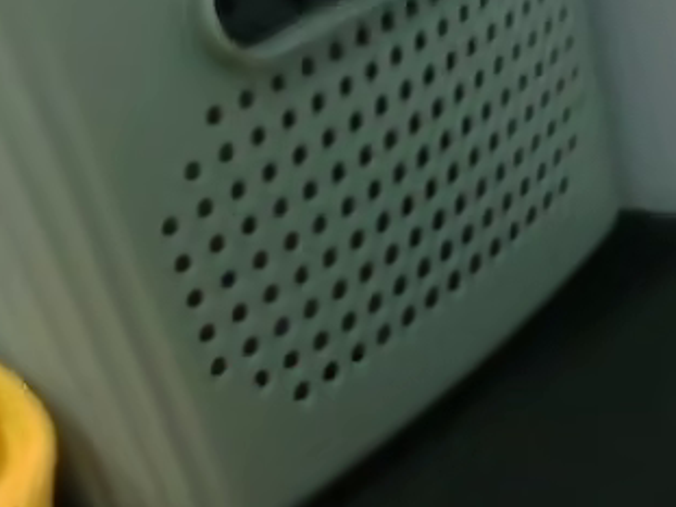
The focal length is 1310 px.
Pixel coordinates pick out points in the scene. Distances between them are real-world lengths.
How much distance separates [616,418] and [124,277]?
17.2cm

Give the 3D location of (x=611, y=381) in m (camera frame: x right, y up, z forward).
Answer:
(0.093, -0.043, 0.446)

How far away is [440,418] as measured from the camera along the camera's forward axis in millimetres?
450

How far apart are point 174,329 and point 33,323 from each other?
0.038m

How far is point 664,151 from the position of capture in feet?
1.686

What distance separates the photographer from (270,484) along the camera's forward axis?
40.3cm

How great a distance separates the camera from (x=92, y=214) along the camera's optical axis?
0.336 meters

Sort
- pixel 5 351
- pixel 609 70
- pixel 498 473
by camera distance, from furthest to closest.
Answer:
1. pixel 609 70
2. pixel 498 473
3. pixel 5 351

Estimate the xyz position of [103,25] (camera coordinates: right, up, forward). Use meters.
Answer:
(-0.057, 0.056, 0.322)

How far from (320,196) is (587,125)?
5.75 inches

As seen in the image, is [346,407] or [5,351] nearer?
[5,351]

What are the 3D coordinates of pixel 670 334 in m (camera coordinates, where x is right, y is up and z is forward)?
(0.116, -0.028, 0.459)

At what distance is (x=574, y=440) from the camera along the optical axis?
0.422m

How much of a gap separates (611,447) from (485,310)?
0.070 meters

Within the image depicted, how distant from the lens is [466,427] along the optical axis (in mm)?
443

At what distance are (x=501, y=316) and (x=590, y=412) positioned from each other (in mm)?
51

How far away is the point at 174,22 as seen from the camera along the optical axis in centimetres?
33.6

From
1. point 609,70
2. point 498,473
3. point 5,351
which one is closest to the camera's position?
point 5,351

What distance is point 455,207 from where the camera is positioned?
1.425 ft

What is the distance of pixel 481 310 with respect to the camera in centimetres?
45.7

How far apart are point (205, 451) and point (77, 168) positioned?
98mm

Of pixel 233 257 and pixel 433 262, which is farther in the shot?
pixel 433 262

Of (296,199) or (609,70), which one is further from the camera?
(609,70)
